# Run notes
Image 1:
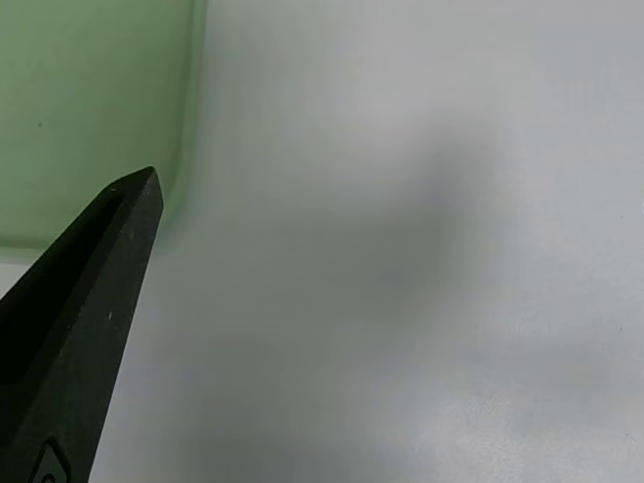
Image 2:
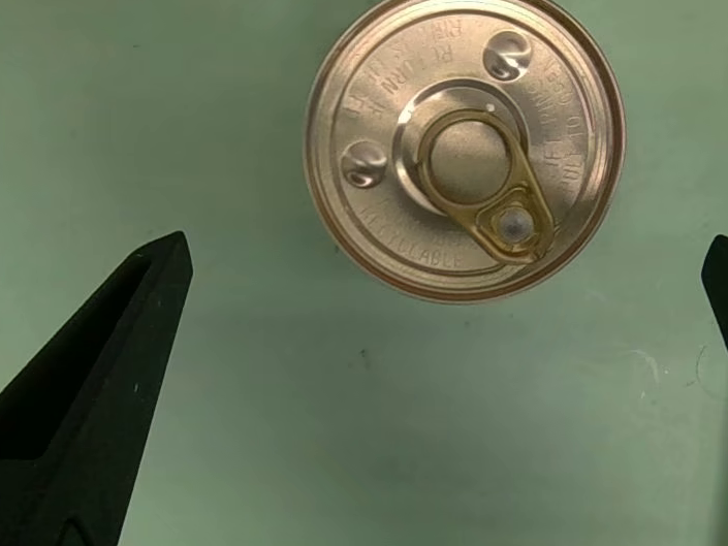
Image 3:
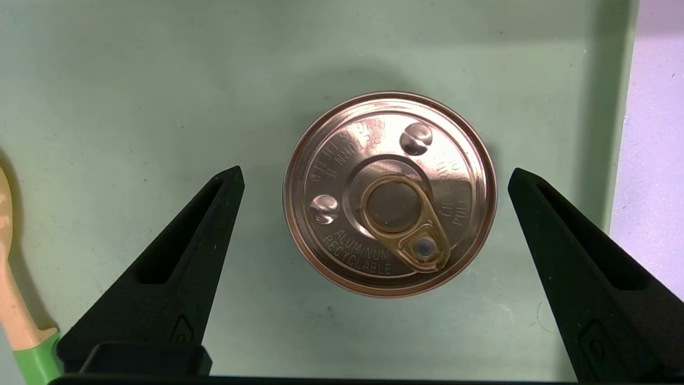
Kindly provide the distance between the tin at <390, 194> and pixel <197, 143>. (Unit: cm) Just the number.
9.4
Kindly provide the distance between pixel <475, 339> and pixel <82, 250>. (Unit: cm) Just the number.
19.4
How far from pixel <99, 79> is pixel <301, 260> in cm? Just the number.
12.1
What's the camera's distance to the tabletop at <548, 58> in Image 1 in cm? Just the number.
23.5
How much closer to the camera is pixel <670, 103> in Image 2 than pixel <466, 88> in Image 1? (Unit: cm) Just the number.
5.9
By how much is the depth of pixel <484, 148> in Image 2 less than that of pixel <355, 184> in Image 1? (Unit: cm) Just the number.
8.6
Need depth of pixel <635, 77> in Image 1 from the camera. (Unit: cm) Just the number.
23.2
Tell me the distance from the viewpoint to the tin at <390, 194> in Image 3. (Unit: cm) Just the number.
11.6
